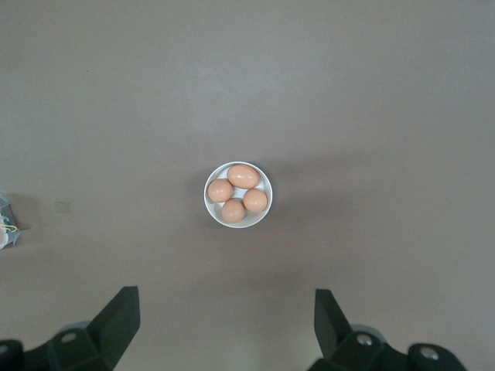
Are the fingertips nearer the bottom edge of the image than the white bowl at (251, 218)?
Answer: Yes.
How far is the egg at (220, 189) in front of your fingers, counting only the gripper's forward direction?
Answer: 357 millimetres from the fingertips.
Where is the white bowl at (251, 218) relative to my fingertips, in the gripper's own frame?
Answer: Shift 19 millimetres right, 41 millimetres down and 375 millimetres forward.
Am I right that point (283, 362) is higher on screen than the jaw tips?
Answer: No.
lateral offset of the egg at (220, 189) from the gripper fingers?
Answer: Around 35 millimetres left.
